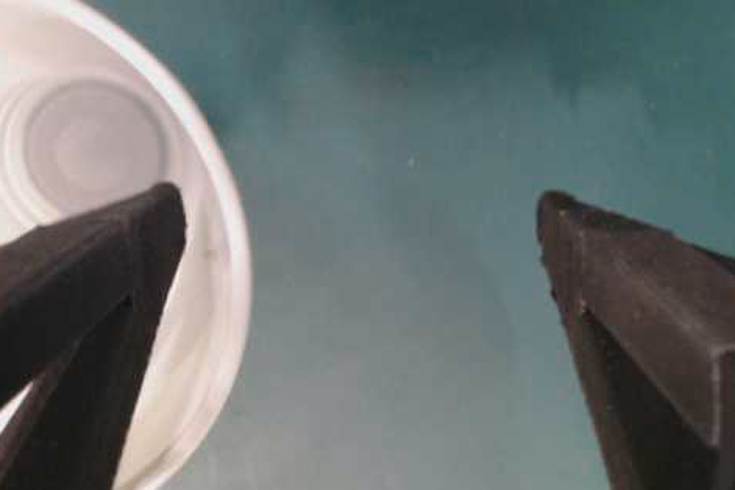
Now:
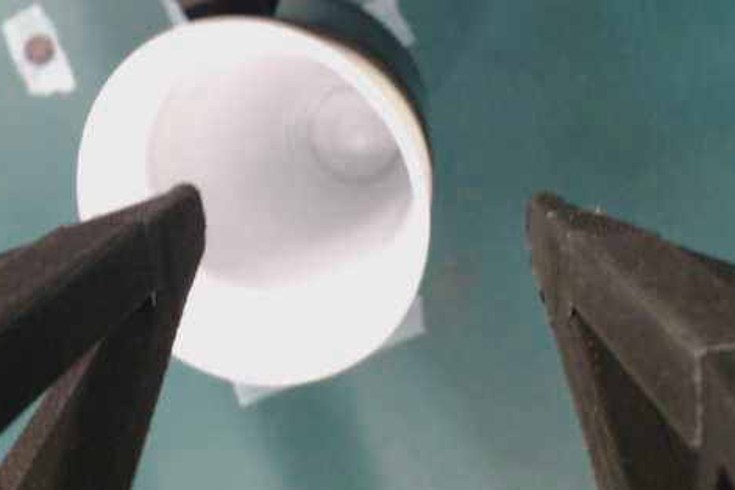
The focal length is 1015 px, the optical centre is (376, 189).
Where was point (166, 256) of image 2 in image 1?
on the gripper
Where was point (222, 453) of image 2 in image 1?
out of view
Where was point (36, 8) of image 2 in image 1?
out of view
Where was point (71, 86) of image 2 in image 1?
out of view
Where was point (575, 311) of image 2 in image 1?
on the gripper
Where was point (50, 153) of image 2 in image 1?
out of view
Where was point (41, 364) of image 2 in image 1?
on the gripper
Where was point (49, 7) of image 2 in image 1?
out of view
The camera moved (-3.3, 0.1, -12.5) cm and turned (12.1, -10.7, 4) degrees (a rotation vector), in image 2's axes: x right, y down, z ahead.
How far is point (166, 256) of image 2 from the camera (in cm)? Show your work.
In image 1: it moves with the camera, so can't triangulate
Estimated depth ≈ 14.2 cm
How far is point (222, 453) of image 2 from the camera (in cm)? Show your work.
In image 1: out of view, so can't triangulate
Estimated depth ≈ 34.2 cm
